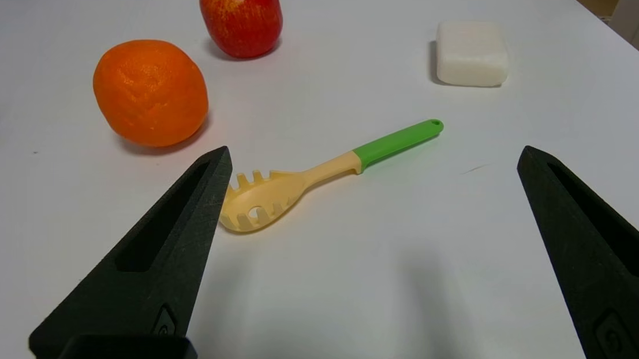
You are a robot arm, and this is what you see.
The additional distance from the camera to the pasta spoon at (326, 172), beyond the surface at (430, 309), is 0.061 m.
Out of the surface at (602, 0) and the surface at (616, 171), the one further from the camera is the surface at (602, 0).
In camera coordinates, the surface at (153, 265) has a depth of 0.087 m.
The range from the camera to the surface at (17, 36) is 0.500 m.
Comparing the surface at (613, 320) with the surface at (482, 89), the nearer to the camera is the surface at (613, 320).
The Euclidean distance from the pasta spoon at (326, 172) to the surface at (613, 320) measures 0.192 m.
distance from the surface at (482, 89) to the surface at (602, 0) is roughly 2.335 m
